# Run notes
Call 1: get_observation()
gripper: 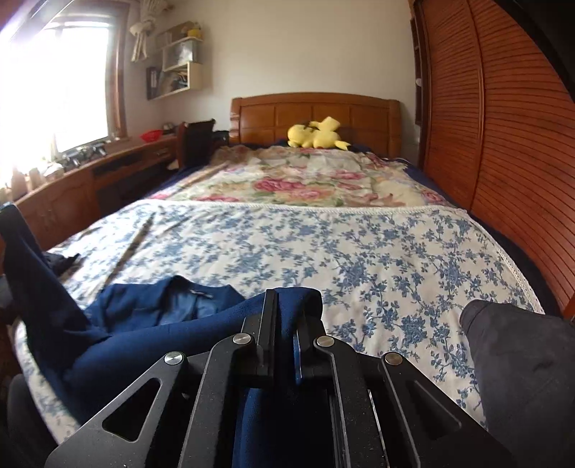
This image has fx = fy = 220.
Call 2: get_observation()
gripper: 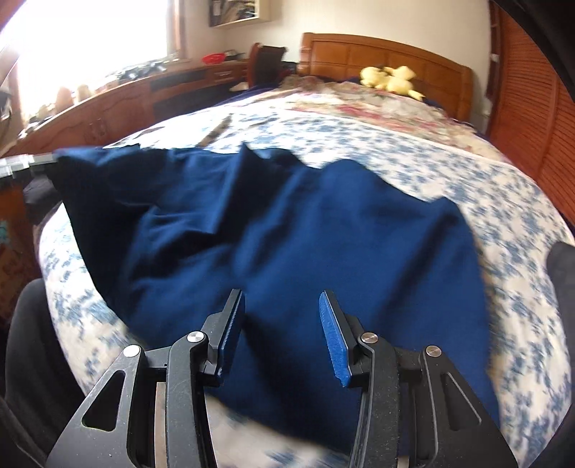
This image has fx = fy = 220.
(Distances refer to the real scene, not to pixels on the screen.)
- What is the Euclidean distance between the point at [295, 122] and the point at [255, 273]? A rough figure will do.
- 0.6 m
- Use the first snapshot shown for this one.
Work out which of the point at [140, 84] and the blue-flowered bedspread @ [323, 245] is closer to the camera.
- The blue-flowered bedspread @ [323, 245]
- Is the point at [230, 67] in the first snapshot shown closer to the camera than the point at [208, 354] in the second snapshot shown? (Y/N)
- N
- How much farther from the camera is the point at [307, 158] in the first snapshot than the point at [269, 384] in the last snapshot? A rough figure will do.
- 1.3 m
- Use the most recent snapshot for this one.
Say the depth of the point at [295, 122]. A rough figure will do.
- 0.6 m
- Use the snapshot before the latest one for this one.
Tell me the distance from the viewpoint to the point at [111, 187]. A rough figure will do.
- 1.2 m
